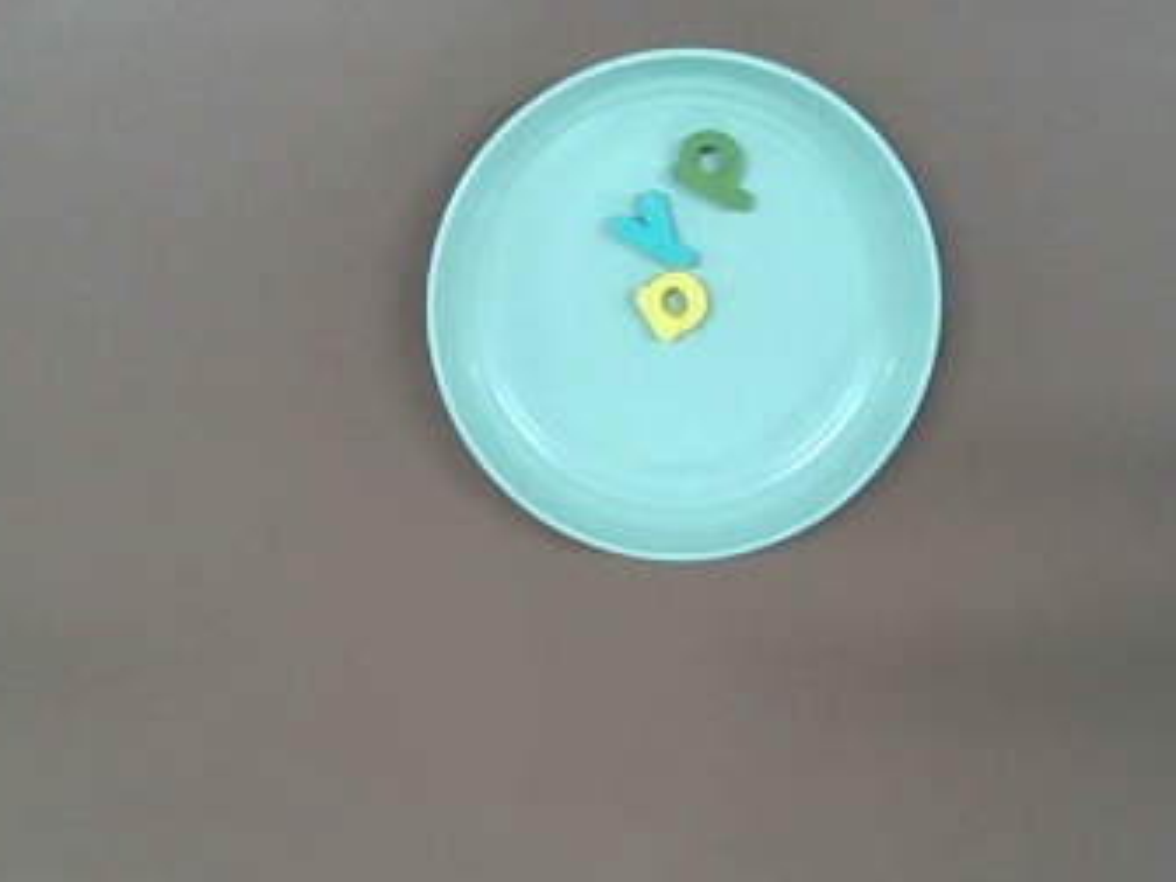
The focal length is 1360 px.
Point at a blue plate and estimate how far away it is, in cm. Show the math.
Position in the image: (649, 435)
Edges: (428, 304), (939, 304)
Apparent size = 939 − 428 = 511 px
Actual size ≈ 19.8 cm
Depth = focal length × actual size / apparent size = 1360 × 19.8 / 511 = 52.7 cm
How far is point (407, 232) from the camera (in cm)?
54.8
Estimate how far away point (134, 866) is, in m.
0.63
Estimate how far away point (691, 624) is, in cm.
58.5
